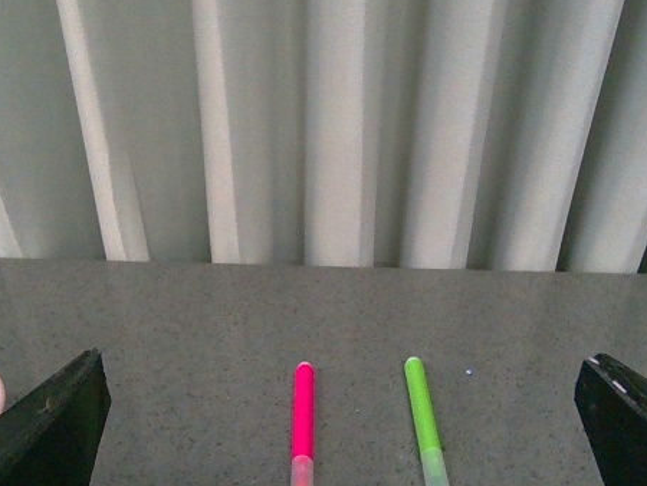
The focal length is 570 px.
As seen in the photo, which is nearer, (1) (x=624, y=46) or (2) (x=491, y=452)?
(2) (x=491, y=452)

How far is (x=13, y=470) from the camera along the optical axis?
7.0 cm

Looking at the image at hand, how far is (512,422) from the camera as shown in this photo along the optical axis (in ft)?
1.480

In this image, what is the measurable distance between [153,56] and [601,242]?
0.517 meters

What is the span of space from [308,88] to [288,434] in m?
0.335

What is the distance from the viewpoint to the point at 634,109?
1.863 feet

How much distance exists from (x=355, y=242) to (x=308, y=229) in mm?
58

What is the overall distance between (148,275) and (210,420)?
0.756ft

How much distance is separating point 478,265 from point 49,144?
0.512 metres

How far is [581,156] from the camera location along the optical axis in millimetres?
583

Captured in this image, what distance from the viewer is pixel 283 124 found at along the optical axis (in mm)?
612

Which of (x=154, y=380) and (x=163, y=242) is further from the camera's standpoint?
(x=163, y=242)

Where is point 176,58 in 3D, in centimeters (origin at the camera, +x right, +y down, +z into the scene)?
(-15.0, -18.7, 57.0)

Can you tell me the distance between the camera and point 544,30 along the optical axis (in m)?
0.556

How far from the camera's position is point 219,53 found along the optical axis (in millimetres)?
520

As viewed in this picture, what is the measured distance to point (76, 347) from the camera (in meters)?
0.512

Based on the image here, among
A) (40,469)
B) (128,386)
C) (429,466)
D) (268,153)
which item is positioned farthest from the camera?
(268,153)

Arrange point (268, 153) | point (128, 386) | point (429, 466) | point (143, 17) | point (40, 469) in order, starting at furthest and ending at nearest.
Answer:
point (268, 153)
point (143, 17)
point (128, 386)
point (429, 466)
point (40, 469)

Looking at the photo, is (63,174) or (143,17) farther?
(63,174)

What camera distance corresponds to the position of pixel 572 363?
517 mm

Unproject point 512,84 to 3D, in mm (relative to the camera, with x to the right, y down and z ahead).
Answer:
(192, -163, 596)

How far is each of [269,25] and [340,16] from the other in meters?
0.074

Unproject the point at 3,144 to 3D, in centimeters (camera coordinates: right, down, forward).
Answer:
(-33.4, -10.3, 57.3)
